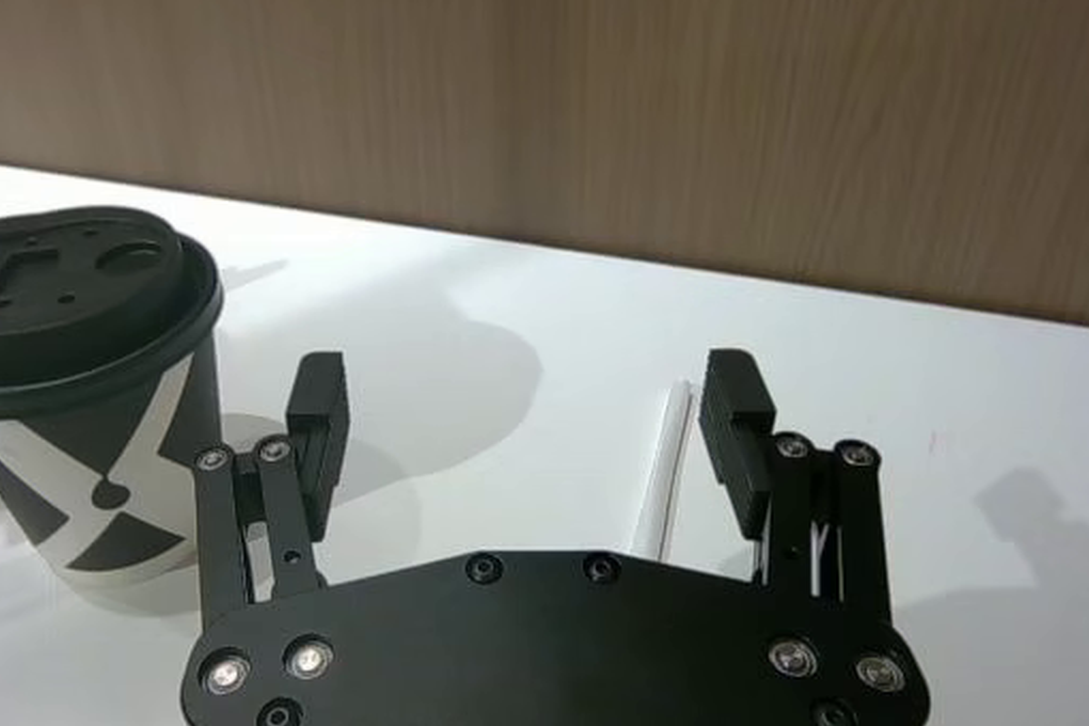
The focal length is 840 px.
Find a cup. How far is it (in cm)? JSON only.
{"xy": [56, 327], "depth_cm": 22.3}
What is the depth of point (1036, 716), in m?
0.234
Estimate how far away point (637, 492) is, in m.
0.307
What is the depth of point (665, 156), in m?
0.404
